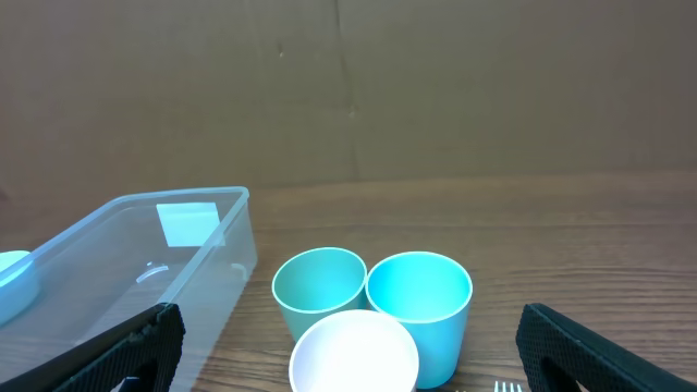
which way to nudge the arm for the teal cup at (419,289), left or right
right

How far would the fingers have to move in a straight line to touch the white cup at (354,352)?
14.4 cm

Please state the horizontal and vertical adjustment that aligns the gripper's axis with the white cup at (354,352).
right: 0.5 cm / down: 11.3 cm

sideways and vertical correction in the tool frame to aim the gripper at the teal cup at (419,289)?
right: 6.1 cm / down: 12.4 cm

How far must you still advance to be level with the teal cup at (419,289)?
16.5 cm

